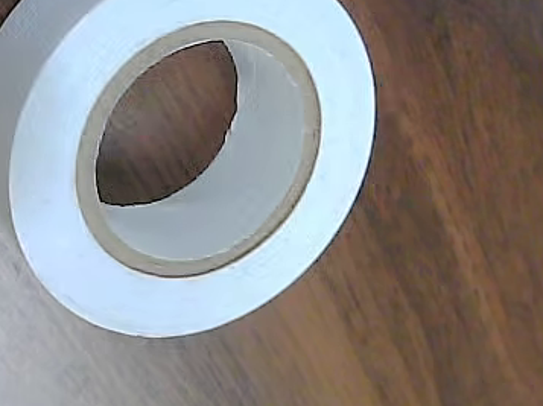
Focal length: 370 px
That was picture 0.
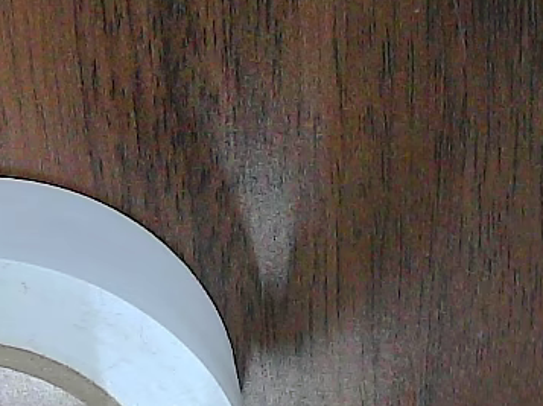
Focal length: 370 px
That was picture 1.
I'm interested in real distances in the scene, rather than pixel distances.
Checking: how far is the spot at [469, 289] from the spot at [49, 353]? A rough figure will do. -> 0.13 m.
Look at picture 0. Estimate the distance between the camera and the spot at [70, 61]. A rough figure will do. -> 0.10 m.
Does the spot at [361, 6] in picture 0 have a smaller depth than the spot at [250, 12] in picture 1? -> No.
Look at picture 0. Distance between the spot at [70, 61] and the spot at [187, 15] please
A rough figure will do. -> 0.04 m.
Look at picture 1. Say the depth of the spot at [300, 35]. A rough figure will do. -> 0.11 m.
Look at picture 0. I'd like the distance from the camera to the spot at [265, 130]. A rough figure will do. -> 0.16 m.
